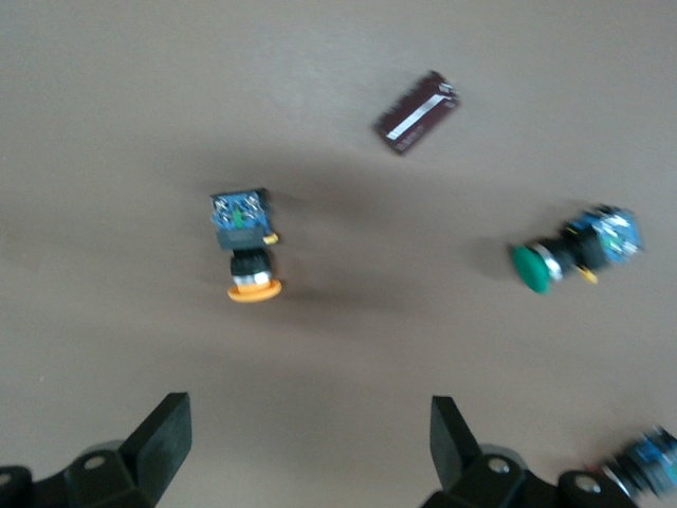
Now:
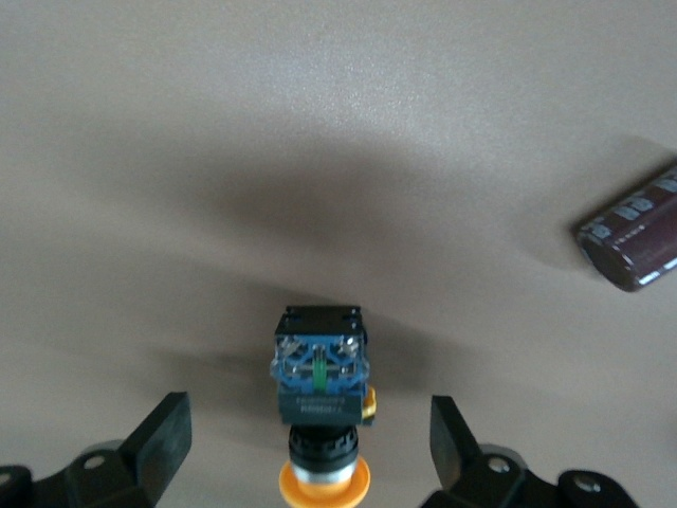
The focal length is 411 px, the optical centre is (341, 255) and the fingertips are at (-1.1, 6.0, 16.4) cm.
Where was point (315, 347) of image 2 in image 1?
[232, 202]
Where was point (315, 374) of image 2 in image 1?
[235, 218]
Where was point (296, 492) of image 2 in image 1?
[237, 293]
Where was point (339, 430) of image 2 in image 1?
[253, 251]
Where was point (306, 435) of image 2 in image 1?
[236, 256]
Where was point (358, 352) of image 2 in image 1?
[256, 203]
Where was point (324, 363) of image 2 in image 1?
[238, 211]
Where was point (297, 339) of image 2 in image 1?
[222, 198]
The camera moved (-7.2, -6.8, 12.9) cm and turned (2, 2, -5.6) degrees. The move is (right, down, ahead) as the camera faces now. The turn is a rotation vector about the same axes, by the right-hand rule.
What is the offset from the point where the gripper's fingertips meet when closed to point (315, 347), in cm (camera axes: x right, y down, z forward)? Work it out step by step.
Match in image 1: (232, 202)
Lens distortion: small
Without the rotation = (232, 202) rotated by (-2, -2, 5.6) degrees = (222, 205)
Disparity in y = 205 - 347 = -142 px
Pixels from centre = 205 - 255 = -50 px
Depth = (focal length * move down - pixels from centre * move ahead) / disparity = (411 * (-6.8) - (-50) * 12.9) / (-142) = (-2794.8 - (-645)) / (-142) = -2149.8 / (-142) = 15.1 cm
Right of the camera = (x - centre x) * depth / focal length = (315 - 341) * 15.1 / 411 = -1.0 cm
Down from the camera = (y - centre y) * depth / focal length = (347 - 255) * 15.1 / 411 = 3.4 cm
From the fingertips = (right, down, depth) - fingertips = (-1.0, 3.4, 15.1) - (-1.1, 6.0, 16.4) = (0.1, -2.6, -1.3) cm
Between the fingers? no
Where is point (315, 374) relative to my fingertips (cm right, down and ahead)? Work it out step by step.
Match in image 1: (235, 218)
Lens distortion: small
Without the rotation = (235, 218) rotated by (-2, -2, 5.6) degrees = (223, 221)
Disparity in y = 221 - 374 = -153 px
Pixels from centre = 221 - 255 = -34 px
Depth = (focal length * move down - pixels from centre * move ahead) / disparity = (411 * (-6.8) - (-34) * 12.9) / (-153) = (-2794.8 - (-438.6)) / (-153) = -2356.2 / (-153) = 15.4 cm
Right of the camera = (x - centre x) * depth / focal length = (315 - 341) * 15.4 / 411 = -1.0 cm
Down from the camera = (y - centre y) * depth / focal length = (374 - 255) * 15.4 / 411 = 4.5 cm
From the fingertips = (right, down, depth) - fingertips = (-1.0, 4.5, 15.4) - (-1.1, 6.0, 16.4) = (0.1, -1.5, -1.0) cm
Between the fingers? maybe
